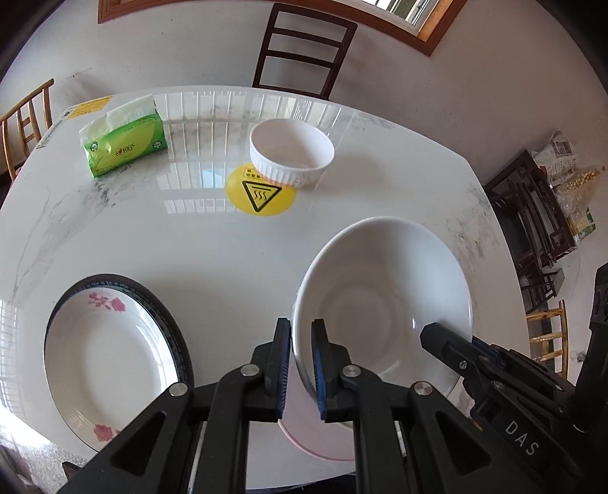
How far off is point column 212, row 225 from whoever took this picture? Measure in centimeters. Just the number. 27
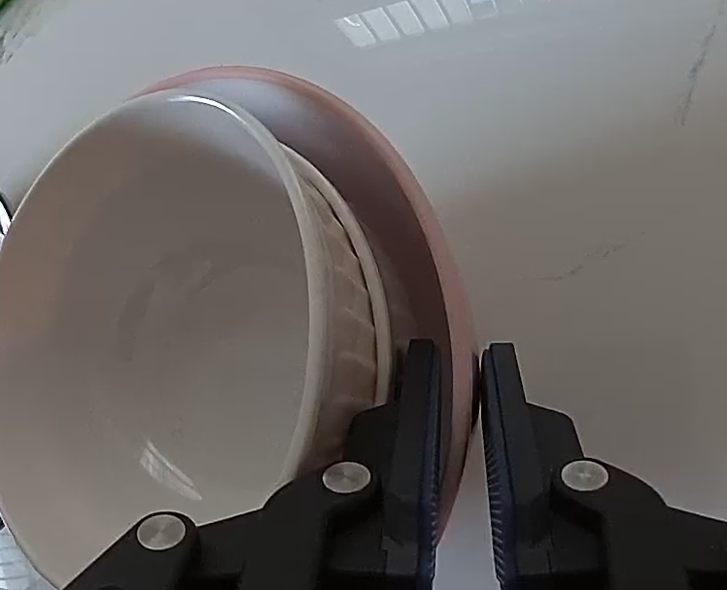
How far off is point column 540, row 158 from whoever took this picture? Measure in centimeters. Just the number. 19
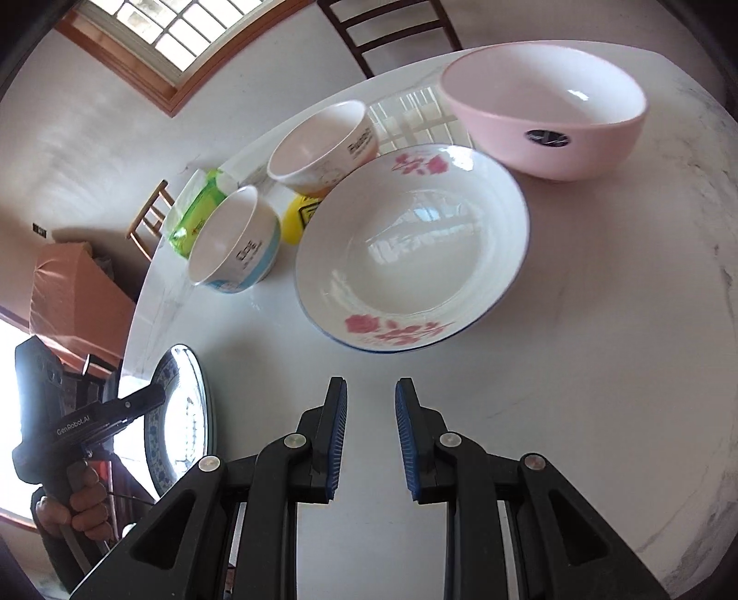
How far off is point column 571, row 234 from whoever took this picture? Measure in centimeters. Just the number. 15
